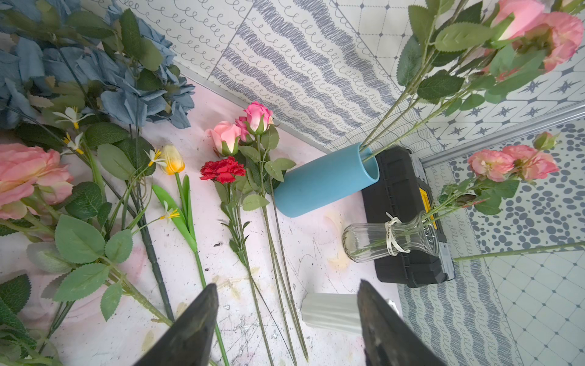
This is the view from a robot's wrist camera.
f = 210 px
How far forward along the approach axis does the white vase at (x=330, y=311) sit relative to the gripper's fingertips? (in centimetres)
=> Roughly 16.9 cm.
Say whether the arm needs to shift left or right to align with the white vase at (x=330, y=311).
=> Right.
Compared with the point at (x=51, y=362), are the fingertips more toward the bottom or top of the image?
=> Top.
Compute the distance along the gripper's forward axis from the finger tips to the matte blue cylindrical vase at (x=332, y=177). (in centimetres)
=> Roughly 26.0 cm.
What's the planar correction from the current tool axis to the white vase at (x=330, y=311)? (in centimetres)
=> 7.7 cm to the right, 28.7 cm down.
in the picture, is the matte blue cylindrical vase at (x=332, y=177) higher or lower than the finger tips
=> Higher.
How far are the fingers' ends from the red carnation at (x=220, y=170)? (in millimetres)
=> Roughly 268 mm.
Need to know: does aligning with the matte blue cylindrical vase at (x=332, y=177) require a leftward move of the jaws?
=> No.
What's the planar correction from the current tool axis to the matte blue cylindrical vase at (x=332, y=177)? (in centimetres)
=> 7.7 cm to the right, 7.4 cm down.
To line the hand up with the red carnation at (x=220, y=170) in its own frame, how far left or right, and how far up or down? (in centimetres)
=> 11.0 cm to the left, 5.2 cm down.
